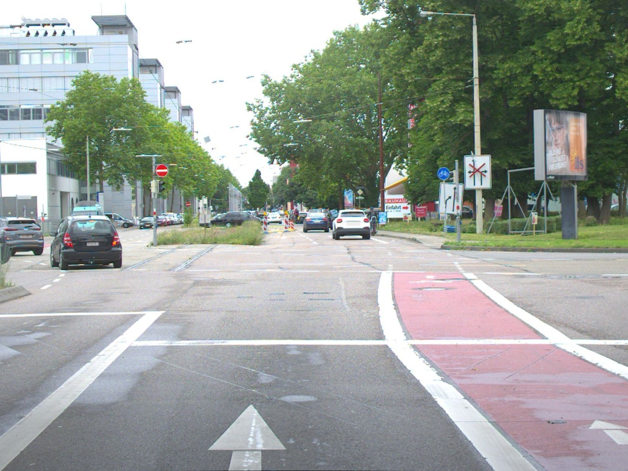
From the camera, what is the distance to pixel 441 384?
479 inches

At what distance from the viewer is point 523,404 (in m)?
10.9

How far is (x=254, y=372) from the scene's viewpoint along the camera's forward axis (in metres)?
13.0

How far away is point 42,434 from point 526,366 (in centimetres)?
573

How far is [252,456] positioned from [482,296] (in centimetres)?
1562

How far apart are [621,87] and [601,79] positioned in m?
2.51

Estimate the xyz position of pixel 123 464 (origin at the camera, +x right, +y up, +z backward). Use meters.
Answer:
(-1.19, -1.42, -8.39)

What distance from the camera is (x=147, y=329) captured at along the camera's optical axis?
17.7m

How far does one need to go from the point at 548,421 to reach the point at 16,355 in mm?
6918

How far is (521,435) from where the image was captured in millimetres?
9525

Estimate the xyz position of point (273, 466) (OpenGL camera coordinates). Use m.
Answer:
(-0.25, -1.41, -8.30)

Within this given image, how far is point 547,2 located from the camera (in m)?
79.2

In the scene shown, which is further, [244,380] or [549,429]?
[244,380]

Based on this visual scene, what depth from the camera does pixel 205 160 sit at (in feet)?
210

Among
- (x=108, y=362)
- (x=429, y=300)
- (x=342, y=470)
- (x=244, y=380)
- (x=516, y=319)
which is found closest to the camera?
(x=342, y=470)

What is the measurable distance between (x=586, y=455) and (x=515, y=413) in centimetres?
167

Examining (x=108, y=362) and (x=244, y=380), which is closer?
(x=244, y=380)

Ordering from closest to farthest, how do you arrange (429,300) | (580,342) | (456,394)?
(456,394)
(580,342)
(429,300)

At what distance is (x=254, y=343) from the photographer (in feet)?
51.8

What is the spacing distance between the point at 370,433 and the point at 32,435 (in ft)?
7.86

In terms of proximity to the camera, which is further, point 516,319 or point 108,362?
point 516,319

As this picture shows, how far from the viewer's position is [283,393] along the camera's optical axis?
11594 millimetres

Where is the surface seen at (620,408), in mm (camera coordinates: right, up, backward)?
(2439, -1370, -10764)
